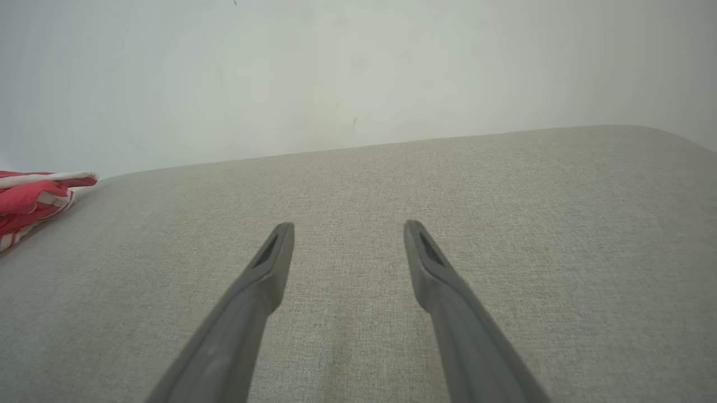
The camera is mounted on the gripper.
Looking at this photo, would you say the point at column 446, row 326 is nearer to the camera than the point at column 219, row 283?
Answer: Yes.
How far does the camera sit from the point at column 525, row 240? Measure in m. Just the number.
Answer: 0.209
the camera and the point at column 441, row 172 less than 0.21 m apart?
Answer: No.
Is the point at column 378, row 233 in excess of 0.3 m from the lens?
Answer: No.
